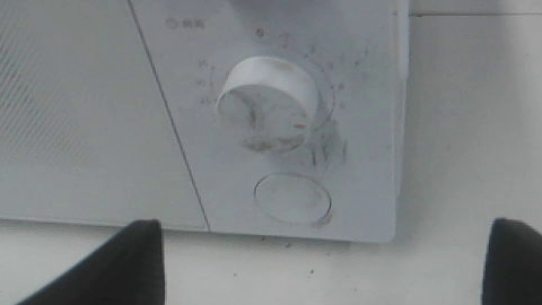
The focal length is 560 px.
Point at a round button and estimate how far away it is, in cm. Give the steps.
Location: (293, 198)
Opposite edges: (255, 198), (330, 198)
Span in the image = 330 - 255 = 75 px
Actual span ≈ 3.5 cm
Distance = focal length · actual span / span in the image = 560 · 3.5 / 75 = 26.1 cm
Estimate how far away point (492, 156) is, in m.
0.34
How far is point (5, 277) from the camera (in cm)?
29.3
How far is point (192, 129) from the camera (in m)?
0.24
